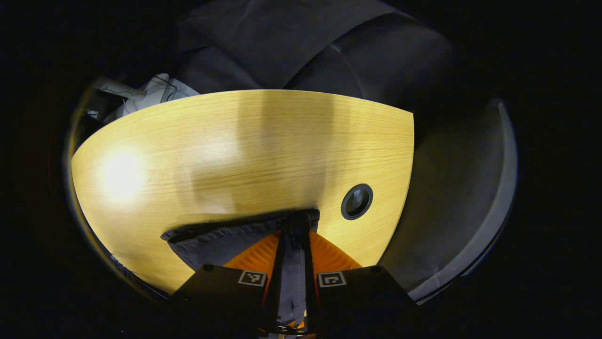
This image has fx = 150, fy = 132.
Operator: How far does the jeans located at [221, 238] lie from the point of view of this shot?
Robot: Seen from the camera, the jeans located at [221, 238] lie at a depth of 0.117 m.
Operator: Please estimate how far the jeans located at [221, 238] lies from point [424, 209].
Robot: Taking depth into account, the jeans located at [221, 238] and point [424, 209] are 0.290 m apart.
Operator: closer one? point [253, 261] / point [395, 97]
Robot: Measured from the camera, the closer of point [253, 261] and point [395, 97] is point [253, 261].
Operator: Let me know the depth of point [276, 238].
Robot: Measured from the camera, point [276, 238] is 0.118 m away.
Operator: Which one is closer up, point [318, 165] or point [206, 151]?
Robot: Of point [318, 165] and point [206, 151], the shallower in depth is point [206, 151].
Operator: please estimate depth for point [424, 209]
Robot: Judging by eye, point [424, 209] is 0.180 m from the camera.
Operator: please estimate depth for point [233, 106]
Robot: From the lens, point [233, 106] is about 0.111 m away.
